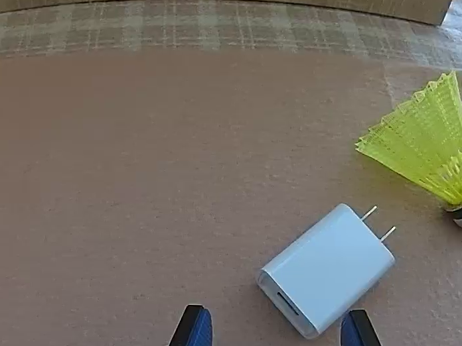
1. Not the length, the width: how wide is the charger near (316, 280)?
I'd say 0.034 m.
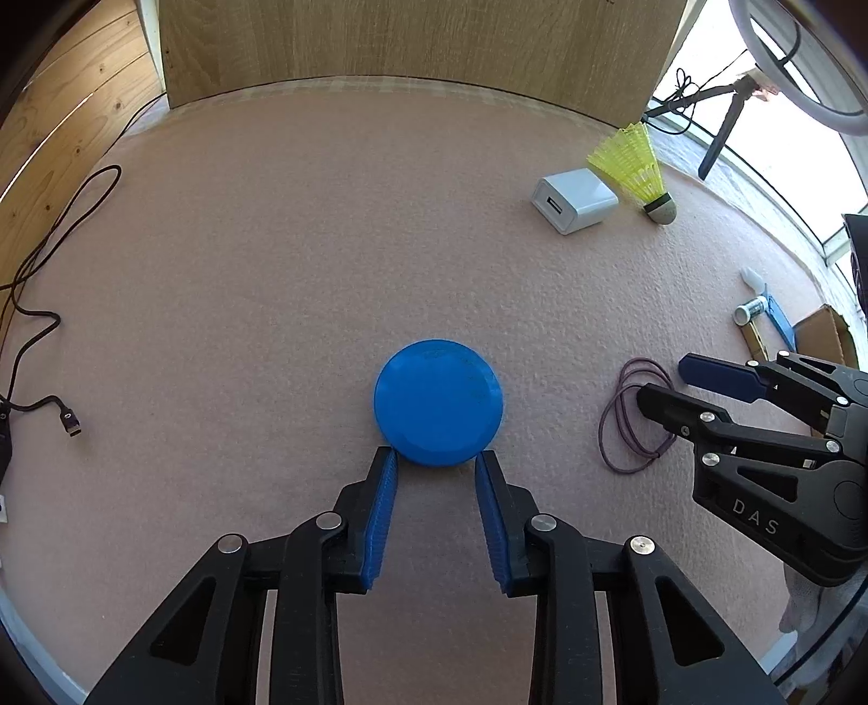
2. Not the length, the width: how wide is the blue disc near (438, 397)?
I'd say 0.047 m.
